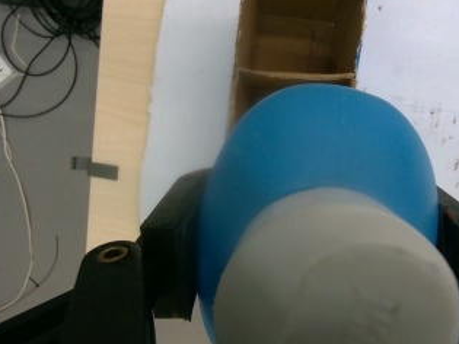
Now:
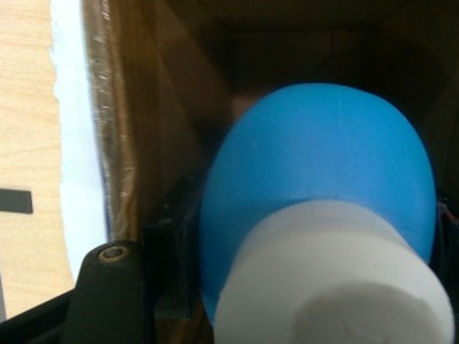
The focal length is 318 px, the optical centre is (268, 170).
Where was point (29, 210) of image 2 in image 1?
[116, 178]
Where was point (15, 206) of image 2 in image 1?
[107, 174]
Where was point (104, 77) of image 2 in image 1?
[233, 113]
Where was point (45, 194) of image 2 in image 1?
[129, 169]
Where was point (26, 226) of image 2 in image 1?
[112, 188]
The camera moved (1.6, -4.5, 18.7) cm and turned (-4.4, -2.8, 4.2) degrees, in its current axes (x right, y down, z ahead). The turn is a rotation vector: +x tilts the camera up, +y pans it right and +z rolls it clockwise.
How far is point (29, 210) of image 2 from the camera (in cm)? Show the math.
Match in image 1: (116, 178)
Lens distortion: small
Corrected for the turn = (116, 178) rotated by (4.4, 2.8, -4.2) degrees = (135, 164)
Parallax in x = 135 - 29 = 106 px
Pixels from centre = 135 - 268 = -133 px
Depth = (focal length * move right - pixels from centre * move ahead) / parallax = (318 * 1.6 - (-133) * 18.7) / 106 = (508.8 - (-2487.1)) / 106 = 2995.9 / 106 = 28.3 cm
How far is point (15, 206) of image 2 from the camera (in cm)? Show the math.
Match in image 1: (107, 174)
Lens distortion: small
Corrected for the turn = (107, 174) rotated by (4.4, 2.8, -4.2) degrees = (126, 161)
Parallax in x = 126 - 15 = 111 px
Pixels from centre = 126 - 268 = -142 px
Depth = (focal length * move right - pixels from centre * move ahead) / parallax = (318 * 1.6 - (-142) * 18.7) / 111 = (508.8 - (-2655.4)) / 111 = 3164.2 / 111 = 28.5 cm
